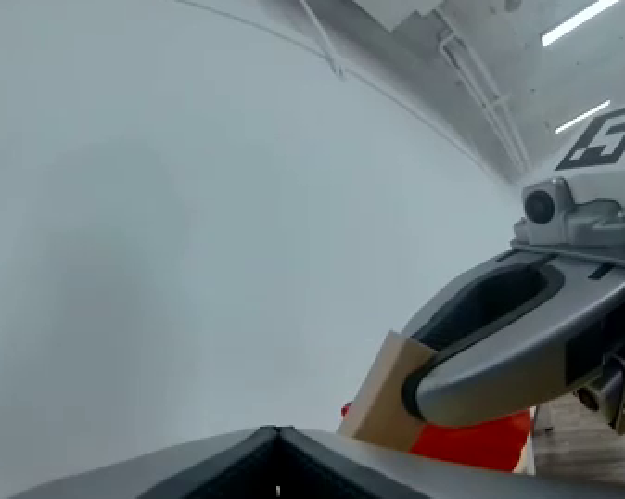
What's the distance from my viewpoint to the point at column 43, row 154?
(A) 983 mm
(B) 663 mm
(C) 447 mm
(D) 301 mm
D
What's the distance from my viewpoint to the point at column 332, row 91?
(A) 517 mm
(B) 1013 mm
B
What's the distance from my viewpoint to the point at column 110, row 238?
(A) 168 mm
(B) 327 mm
B
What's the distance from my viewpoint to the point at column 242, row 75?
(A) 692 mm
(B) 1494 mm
A
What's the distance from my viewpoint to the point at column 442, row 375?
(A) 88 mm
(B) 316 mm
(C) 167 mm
A
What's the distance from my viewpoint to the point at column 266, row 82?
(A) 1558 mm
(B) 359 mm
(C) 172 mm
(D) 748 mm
D
